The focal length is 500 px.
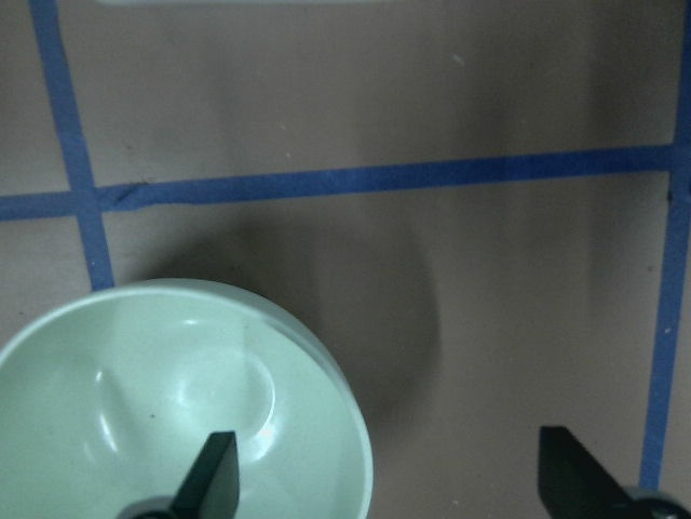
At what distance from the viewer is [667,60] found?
186 mm

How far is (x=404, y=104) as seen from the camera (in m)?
0.189

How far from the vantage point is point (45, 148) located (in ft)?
0.632

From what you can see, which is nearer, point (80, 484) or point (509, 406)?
point (80, 484)

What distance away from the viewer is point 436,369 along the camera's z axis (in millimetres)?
220

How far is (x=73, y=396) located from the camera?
0.198 metres

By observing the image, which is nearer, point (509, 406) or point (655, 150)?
point (655, 150)

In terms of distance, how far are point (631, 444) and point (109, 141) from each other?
26.3cm

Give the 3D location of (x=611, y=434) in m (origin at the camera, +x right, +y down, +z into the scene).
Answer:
(0.120, 0.082, 0.230)

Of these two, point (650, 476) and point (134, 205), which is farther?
point (650, 476)

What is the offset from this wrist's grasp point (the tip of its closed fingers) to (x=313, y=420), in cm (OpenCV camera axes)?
(-2.6, 0.6, 4.1)

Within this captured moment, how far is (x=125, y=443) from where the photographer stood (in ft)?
0.708

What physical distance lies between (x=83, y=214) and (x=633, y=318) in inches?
9.17

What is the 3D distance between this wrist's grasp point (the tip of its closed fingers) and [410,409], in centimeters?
6.8

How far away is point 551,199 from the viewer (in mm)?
200

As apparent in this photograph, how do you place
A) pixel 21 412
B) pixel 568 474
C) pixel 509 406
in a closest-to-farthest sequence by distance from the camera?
pixel 568 474, pixel 21 412, pixel 509 406

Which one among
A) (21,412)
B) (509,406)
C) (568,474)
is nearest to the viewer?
(568,474)

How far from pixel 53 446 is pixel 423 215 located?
0.170 meters

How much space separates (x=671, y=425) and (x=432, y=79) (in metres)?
0.191

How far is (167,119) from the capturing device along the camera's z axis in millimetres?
190

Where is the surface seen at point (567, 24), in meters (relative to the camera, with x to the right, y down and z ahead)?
(0.079, -0.085, 0.183)

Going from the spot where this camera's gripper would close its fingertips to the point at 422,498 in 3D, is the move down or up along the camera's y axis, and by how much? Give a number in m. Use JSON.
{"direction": "down", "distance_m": 0.056}

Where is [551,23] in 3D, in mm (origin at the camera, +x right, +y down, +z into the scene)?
(73, -85, 183)

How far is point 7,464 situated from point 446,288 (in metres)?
0.177

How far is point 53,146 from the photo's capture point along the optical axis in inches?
7.57

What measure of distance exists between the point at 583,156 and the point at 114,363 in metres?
0.207

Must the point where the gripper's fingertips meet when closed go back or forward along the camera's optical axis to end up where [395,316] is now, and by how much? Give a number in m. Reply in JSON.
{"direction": "forward", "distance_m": 0.053}
